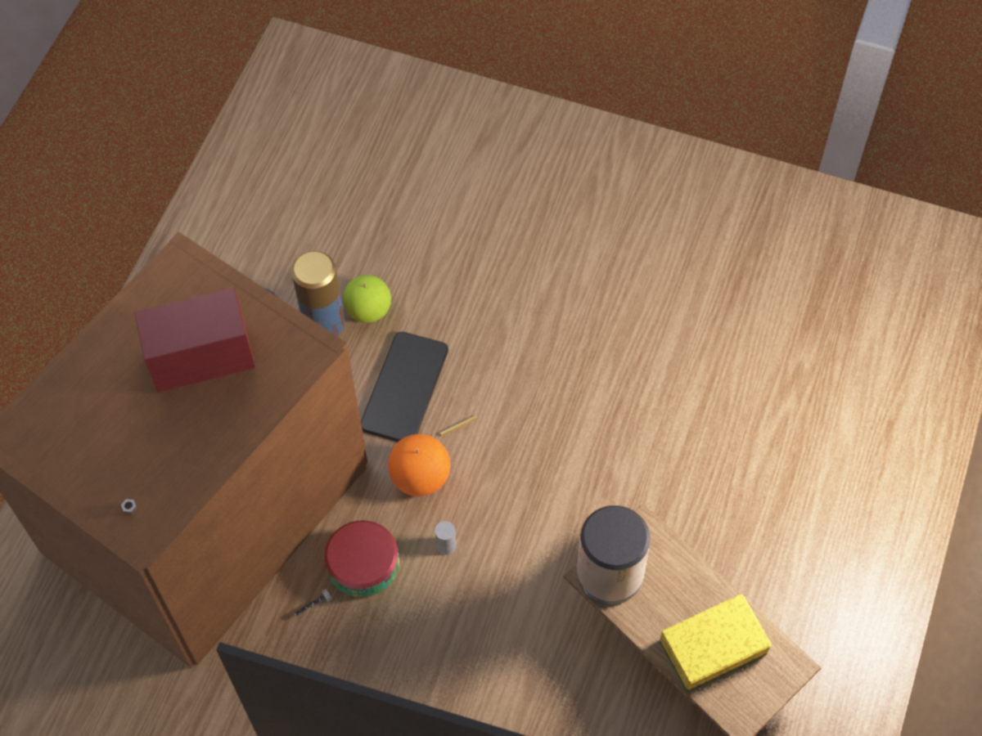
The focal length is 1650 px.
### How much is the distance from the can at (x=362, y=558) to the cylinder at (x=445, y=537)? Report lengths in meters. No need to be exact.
0.1 meters.

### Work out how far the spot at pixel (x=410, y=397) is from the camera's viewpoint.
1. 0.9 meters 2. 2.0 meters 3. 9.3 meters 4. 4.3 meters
2

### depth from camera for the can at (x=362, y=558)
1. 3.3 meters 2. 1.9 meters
2

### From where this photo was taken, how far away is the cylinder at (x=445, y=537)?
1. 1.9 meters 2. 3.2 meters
1

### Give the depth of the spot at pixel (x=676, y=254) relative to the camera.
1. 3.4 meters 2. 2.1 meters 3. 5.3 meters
2

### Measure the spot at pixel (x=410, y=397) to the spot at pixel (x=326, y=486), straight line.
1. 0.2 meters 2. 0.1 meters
1

